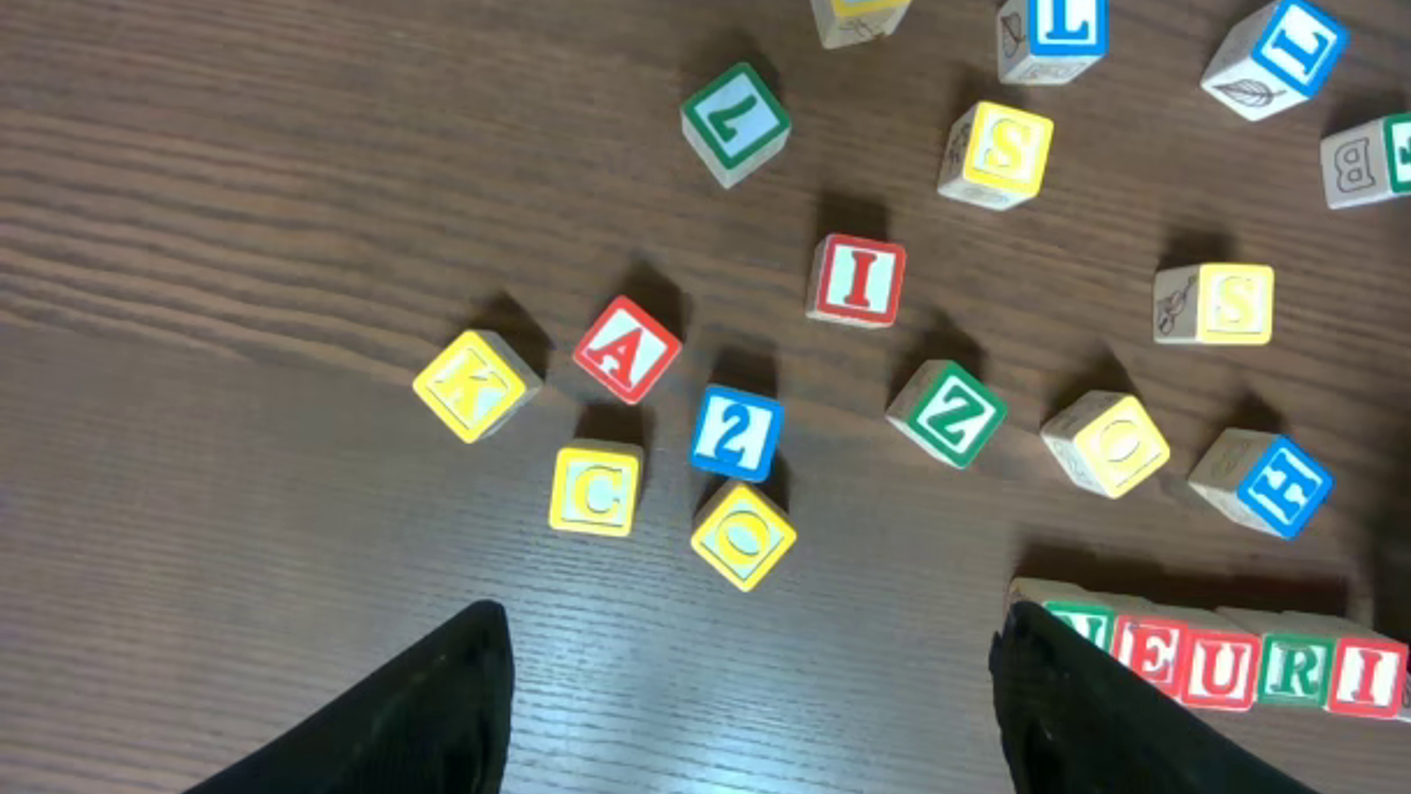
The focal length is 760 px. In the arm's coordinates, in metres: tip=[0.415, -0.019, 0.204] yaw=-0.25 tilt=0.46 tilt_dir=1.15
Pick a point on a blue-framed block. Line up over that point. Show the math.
Blue-framed block: pixel (729, 463)
Where the gripper would land: (704, 470)
Error right in the picture ≈ 0.008 m
Error up in the picture ≈ 0.003 m
Picture right, in the arm's axes = (cos(yaw), sin(yaw)) = (cos(-0.25), sin(-0.25)) = (0.969, -0.247)
Picture up, in the arm's axes = (-sin(yaw), cos(yaw)) = (0.247, 0.969)
Move = error right × picture right + error up × picture up = 0.008 × (0.969, -0.247) + 0.003 × (0.247, 0.969) = (0.008, 0.001) m
Target = tip + move = (0.415, -0.019) + (0.008, 0.001) = (0.423, -0.018) m
Distance to move = √(0.008² + 0.001²) = 0.008 m
Already lined up (within 0.02 m)? 0.008 < 0.02, so yes
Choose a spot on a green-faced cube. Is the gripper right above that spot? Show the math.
Green-faced cube: pixel (734, 119)
Where the gripper would land: (704, 470)
Error right in the picture ≈ 0.010 m
Error up in the picture ≈ 0.127 m
Picture right, in the arm's axes = (cos(yaw), sin(yaw)) = (cos(-0.25), sin(-0.25)) = (0.969, -0.247)
Picture up, in the arm's axes = (-sin(yaw), cos(yaw)) = (0.247, 0.969)
Move = error right × picture right + error up × picture up = 0.010 × (0.969, -0.247) + 0.127 × (0.247, 0.969) = (0.041, 0.121) m
Target = tip + move = (0.415, -0.019) + (0.041, 0.121) = (0.456, 0.102) m
Distance to move = √(0.041² + 0.121²) = 0.128 m
Lined up (within 0.02 m)? 0.128 ≥ 0.02, so no
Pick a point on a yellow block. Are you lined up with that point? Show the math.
Yellow block: pixel (746, 537)
Where the gripper would land: (704, 470)
Error right in the picture ≈ 0.016 m
Error up in the picture ≈ -0.025 m
Picture right, in the arm's axes = (cos(yaw), sin(yaw)) = (cos(-0.25), sin(-0.25)) = (0.969, -0.247)
Picture up, in the arm's axes = (-sin(yaw), cos(yaw)) = (0.247, 0.969)
Move = error right × picture right + error up × picture up = 0.016 × (0.969, -0.247) + (-0.025) × (0.247, 0.969) = (0.009, -0.028) m
Target = tip + move = (0.415, -0.019) + (0.009, -0.028) = (0.424, -0.047) m
Distance to move = √(0.009² + (-0.028)²) = 0.029 m
Lined up (within 0.02 m)? 0.029 ≥ 0.02, so no
